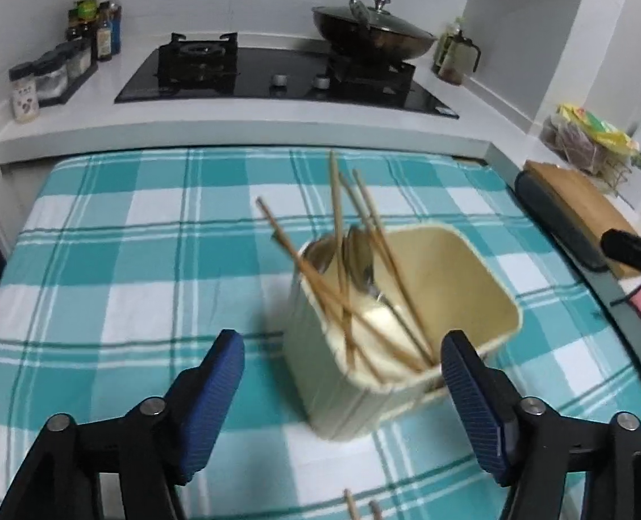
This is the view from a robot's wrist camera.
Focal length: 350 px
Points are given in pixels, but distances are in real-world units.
<question>Please give distance of the spot at pixel <398, 462> from the spot at pixel <209, 489>.</question>
<answer>164 mm</answer>
<question>Where along the depth axis is the spot at pixel <437, 122>, counting from the camera?</question>
<answer>696 mm</answer>
<question>I want the one farther from the camera, the spot at pixel <398, 462> or the spot at pixel <569, 357>.</question>
<answer>The spot at pixel <569, 357></answer>
<question>Is the camera more than 370 mm away from the spot at pixel <209, 489>?</question>
<answer>Nope</answer>
